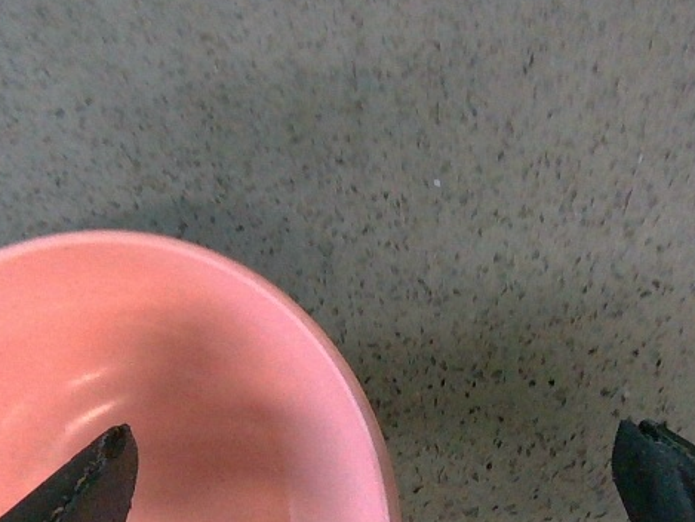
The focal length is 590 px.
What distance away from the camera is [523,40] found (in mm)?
219

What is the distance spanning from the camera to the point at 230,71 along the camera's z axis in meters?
0.224

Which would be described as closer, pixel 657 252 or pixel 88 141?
pixel 657 252

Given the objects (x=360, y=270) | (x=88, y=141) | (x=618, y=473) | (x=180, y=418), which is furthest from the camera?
(x=88, y=141)

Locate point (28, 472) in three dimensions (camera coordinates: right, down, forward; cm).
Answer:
(-9.1, 6.0, 15.9)

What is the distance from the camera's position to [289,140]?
211mm

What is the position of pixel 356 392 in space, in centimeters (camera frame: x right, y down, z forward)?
(0.2, 2.6, 11.4)

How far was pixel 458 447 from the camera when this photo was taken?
0.170 metres

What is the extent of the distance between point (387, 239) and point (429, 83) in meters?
0.061

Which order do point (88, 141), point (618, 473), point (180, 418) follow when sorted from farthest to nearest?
point (88, 141), point (180, 418), point (618, 473)

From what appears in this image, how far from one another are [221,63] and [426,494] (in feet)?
0.554

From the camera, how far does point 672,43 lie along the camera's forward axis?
0.214m

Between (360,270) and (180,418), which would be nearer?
(180,418)

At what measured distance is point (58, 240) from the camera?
0.123m

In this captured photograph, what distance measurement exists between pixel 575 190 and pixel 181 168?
13.4 centimetres

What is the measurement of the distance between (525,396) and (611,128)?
3.75 inches

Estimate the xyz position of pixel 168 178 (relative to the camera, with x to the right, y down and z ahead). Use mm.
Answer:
(-64, -29, 210)

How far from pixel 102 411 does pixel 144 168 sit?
0.090 meters

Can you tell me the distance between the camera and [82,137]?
0.219 m

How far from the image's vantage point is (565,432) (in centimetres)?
17.0

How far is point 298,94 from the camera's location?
8.58 inches

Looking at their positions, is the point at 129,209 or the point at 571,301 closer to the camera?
the point at 571,301
